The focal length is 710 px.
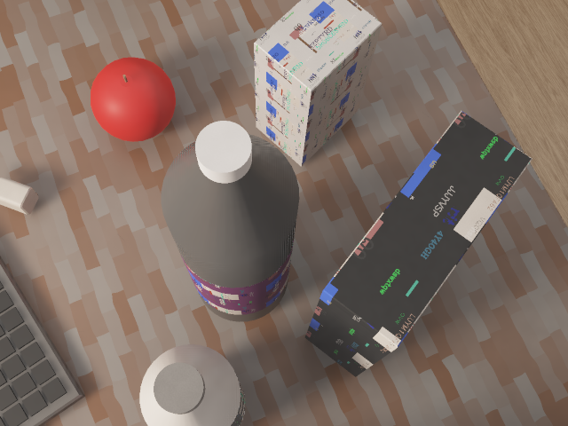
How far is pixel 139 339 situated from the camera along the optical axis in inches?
25.69

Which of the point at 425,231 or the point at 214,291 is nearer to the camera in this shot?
the point at 425,231

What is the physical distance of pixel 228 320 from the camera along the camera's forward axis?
660 mm

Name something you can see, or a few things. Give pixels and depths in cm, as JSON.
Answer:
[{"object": "box", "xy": [312, 73], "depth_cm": 55.9}]

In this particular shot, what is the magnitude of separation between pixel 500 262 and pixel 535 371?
0.106m

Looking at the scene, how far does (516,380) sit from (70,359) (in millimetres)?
408

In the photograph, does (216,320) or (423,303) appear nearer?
(423,303)

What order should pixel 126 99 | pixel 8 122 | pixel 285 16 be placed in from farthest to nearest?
pixel 8 122 > pixel 126 99 > pixel 285 16

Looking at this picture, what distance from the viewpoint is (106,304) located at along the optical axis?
661 millimetres

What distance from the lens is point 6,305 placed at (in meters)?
0.642

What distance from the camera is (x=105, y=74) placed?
0.658 metres

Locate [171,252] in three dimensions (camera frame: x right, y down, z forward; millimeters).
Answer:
(-107, 38, 678)

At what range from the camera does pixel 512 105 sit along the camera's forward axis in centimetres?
174.5

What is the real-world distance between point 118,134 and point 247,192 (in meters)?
0.305

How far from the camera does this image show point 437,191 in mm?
471

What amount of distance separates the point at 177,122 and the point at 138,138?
2.25 inches

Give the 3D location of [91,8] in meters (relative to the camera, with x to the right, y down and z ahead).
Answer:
(-0.205, -0.218, 0.758)

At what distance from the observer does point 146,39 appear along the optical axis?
2.454 feet
